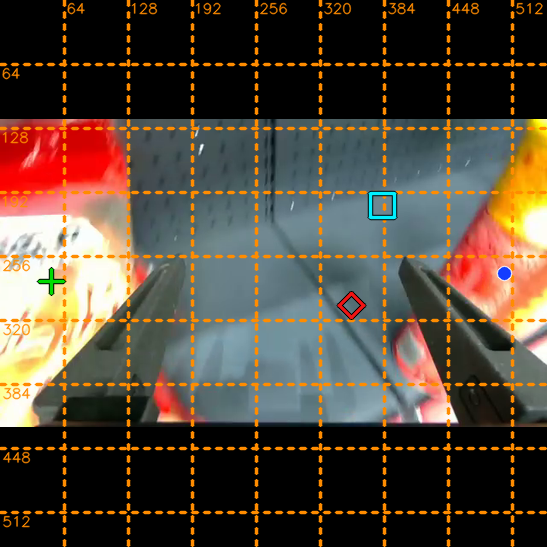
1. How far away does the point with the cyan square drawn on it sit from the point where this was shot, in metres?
Approx. 0.456 m.
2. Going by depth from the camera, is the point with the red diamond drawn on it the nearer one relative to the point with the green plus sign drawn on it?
No.
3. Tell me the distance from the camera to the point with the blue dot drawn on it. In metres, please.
Approx. 0.196 m.
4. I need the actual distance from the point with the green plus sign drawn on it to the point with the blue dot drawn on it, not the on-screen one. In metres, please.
Approx. 0.319 m.
